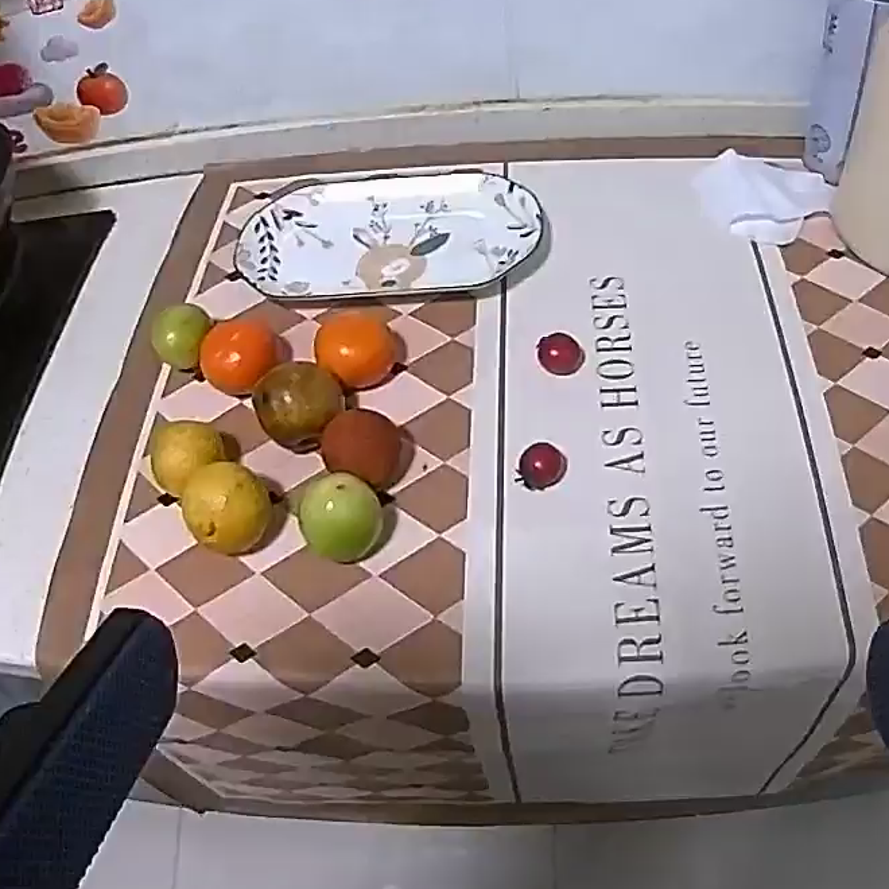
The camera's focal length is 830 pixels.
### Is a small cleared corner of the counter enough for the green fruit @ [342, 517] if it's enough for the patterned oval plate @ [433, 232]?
yes

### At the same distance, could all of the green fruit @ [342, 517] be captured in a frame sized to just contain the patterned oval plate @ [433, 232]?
yes

